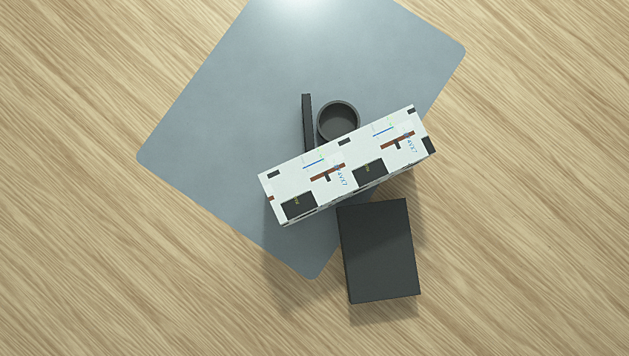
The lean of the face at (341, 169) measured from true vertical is 90°.
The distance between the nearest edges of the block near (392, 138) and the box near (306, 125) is 0.8 centimetres.
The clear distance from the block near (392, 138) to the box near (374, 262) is 0.6 centimetres.
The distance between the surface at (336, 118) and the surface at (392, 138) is 12.9 centimetres.
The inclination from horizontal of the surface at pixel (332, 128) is 0°.
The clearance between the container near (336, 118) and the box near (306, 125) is 0.5 centimetres.
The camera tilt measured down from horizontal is 83°.
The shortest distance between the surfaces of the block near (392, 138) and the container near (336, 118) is 0.5 centimetres.
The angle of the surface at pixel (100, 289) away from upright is 90°.
